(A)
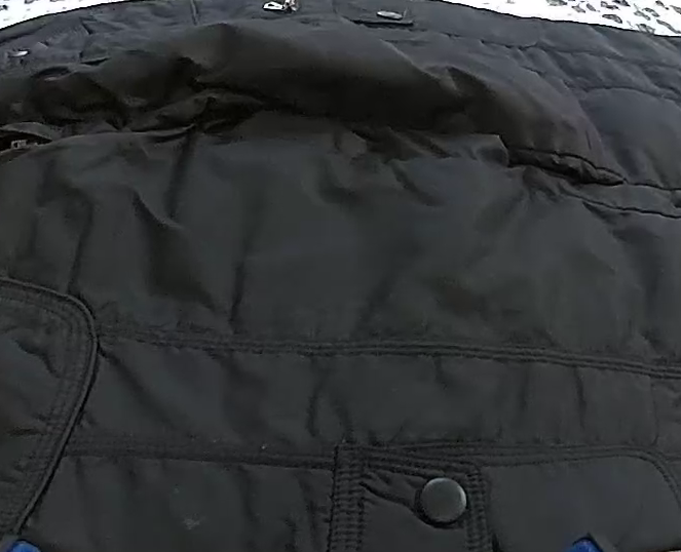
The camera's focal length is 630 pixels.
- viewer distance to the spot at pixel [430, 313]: 27 centimetres
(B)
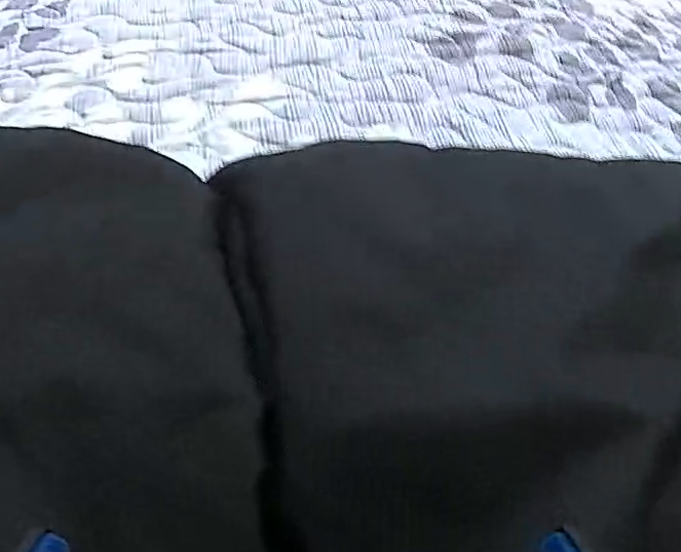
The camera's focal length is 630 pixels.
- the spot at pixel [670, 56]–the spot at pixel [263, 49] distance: 24 centimetres
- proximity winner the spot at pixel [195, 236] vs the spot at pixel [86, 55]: the spot at pixel [195, 236]
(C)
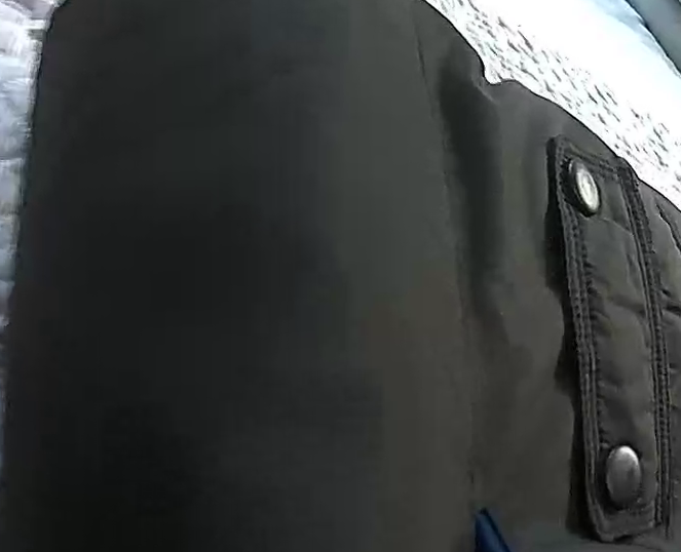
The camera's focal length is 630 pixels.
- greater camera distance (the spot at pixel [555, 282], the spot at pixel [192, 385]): the spot at pixel [555, 282]
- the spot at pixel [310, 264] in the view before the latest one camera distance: 19 centimetres
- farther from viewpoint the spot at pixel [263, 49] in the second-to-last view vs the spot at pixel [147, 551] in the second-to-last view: the spot at pixel [263, 49] in the second-to-last view
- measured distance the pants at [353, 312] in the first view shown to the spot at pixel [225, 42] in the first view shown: 18 centimetres
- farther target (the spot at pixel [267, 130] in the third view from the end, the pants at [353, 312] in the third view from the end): the spot at pixel [267, 130] in the third view from the end
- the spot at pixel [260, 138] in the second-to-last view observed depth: 26 centimetres
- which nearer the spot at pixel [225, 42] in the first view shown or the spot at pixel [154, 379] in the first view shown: the spot at pixel [154, 379] in the first view shown
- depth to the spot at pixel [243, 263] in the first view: 29 centimetres
